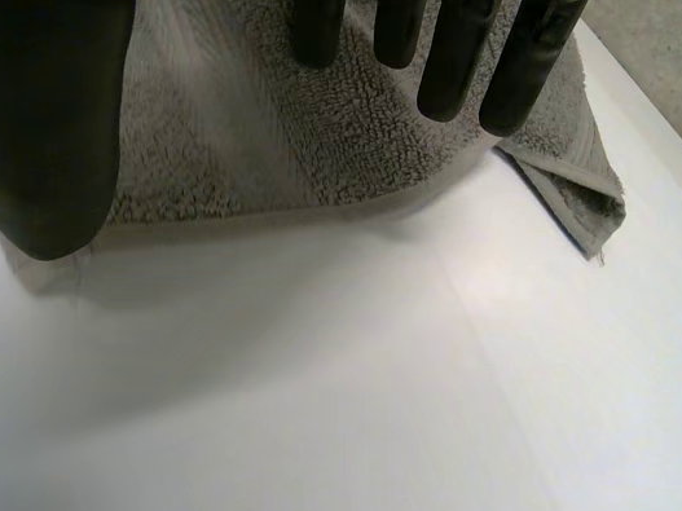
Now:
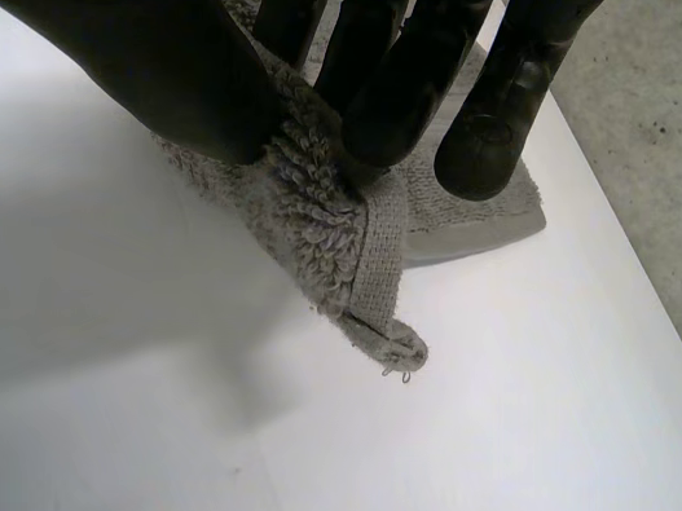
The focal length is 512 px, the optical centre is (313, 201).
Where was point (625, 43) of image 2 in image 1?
out of view
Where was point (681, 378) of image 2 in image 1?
out of view
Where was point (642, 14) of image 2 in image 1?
out of view
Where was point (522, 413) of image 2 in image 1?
out of view
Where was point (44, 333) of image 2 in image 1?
out of view
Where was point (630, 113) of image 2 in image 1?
out of view
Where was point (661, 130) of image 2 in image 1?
out of view
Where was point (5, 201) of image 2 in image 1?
out of view
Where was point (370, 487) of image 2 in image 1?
out of view
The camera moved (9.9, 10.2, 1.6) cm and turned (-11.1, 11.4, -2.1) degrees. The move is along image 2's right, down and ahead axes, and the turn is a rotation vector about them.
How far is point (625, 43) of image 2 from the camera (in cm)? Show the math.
Match in image 1: out of view, so can't triangulate
Depth by eye ≈ 54.4 cm
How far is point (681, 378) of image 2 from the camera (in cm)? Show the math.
Match in image 1: out of view, so can't triangulate
Depth by eye ≈ 46.8 cm
